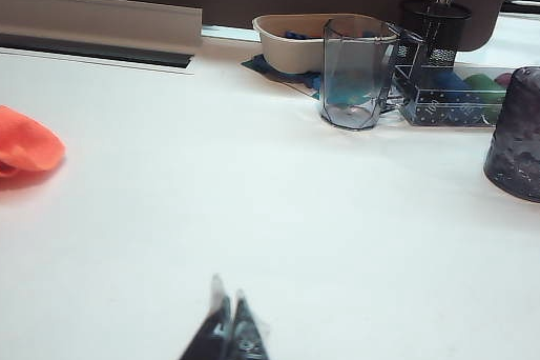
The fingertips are 15.9 cm off the table.
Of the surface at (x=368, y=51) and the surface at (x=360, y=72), the surface at (x=368, y=51) is higher.
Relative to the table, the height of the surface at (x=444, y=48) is 5.1 cm.
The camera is 23.7 cm above the table.
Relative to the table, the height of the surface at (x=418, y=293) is 0.0 cm.
